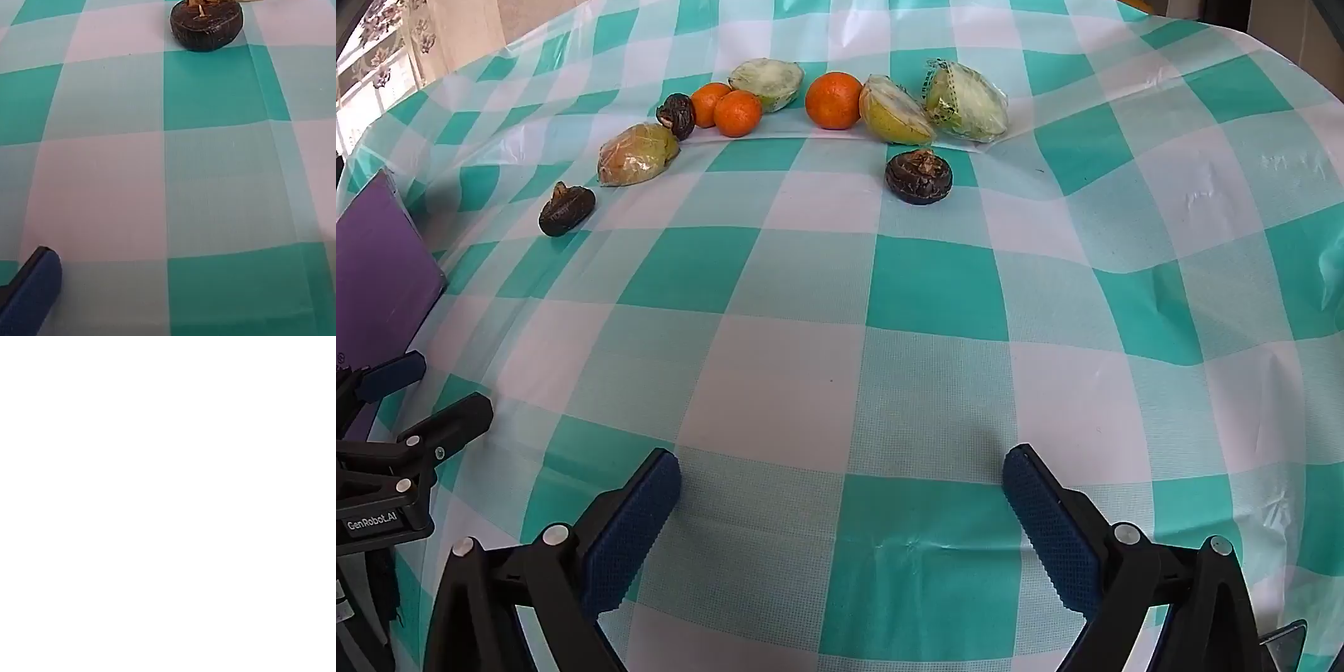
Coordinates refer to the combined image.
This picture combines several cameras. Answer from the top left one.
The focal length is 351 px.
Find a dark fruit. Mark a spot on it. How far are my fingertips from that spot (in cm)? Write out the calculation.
Where the fingertips would meet: at (206, 243), depth ≈ 13.1 cm
Dark fruit: at (206, 24), depth ≈ 17.1 cm
Forward = object depth − fingertip depth = 17.1 − 13.1 = 4.0 cm
Right of the fingertips ≈ 0.0 cm
Down from the fingertips ≈ -10.0 cm
Distance = √(forward² + right² + down²) = √(4.0² + 0.0² + (-10.0)²) = 10.8 cm
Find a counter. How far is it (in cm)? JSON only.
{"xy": [225, 177], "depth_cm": 13.8}
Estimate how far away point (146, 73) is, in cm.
17.5
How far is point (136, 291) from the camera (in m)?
0.111
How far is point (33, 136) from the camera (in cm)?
15.2
